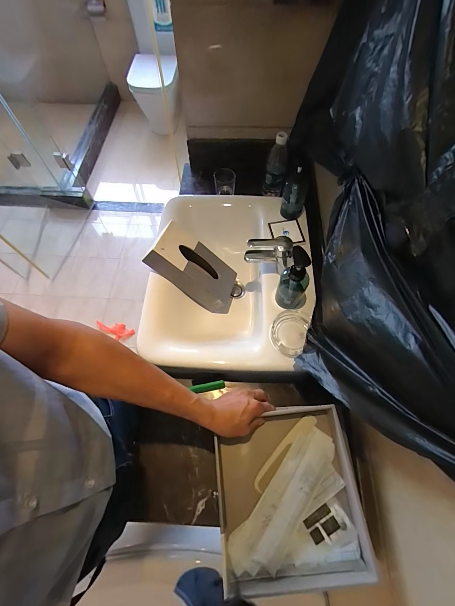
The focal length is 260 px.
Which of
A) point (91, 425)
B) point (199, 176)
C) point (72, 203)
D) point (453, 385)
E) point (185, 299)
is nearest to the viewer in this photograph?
point (453, 385)

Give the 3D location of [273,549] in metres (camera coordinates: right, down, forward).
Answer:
(0.071, 0.379, 0.404)

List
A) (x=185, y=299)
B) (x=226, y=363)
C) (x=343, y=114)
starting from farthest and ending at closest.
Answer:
(x=185, y=299), (x=226, y=363), (x=343, y=114)

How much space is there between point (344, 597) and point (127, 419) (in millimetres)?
1294

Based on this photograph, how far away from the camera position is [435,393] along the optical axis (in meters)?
0.292

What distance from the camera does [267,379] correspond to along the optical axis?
67.3cm

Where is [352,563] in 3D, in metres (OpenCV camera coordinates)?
(0.191, 0.397, 0.401)

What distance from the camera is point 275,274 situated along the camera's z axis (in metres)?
0.696

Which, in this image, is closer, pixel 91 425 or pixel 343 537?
pixel 91 425

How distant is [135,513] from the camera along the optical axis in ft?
1.820

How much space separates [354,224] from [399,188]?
14.2 centimetres

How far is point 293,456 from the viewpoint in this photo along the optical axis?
470 millimetres

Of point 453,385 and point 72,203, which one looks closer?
point 453,385

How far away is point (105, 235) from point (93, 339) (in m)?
2.069

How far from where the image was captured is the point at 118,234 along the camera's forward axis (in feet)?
6.996

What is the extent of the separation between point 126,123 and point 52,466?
8.728 feet

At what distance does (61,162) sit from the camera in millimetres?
1634

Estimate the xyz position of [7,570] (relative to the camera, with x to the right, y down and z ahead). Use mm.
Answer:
(-183, 223, 219)

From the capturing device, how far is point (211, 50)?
1043 millimetres

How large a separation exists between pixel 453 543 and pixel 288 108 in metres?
1.435

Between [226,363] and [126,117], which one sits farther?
[126,117]

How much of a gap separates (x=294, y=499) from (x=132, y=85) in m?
2.524

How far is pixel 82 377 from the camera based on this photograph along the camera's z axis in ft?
1.122
